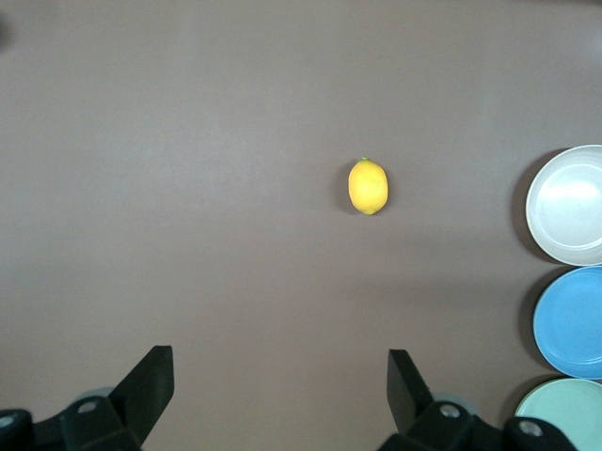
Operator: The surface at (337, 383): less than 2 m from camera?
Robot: Yes.
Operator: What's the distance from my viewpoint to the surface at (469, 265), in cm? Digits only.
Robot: 63.1
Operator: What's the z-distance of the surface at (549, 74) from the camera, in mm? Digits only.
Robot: 596
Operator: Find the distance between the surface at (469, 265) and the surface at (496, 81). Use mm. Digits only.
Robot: 312
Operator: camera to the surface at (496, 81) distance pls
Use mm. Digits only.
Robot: 601
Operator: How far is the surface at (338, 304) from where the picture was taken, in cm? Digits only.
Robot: 64.9
